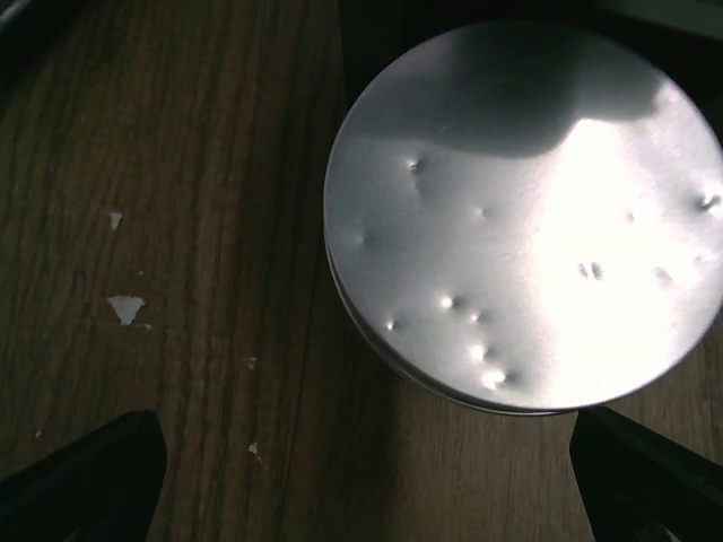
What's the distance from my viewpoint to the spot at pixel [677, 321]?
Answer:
About 8.4 cm from the camera.
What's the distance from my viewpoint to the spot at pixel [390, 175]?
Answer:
About 9.2 cm from the camera.
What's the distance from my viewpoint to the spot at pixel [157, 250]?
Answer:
About 19.3 cm from the camera.
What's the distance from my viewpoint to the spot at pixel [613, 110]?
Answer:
About 9.2 cm from the camera.
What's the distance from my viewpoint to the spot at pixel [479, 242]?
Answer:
About 8.9 cm from the camera.
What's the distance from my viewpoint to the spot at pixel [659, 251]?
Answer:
About 8.7 cm from the camera.
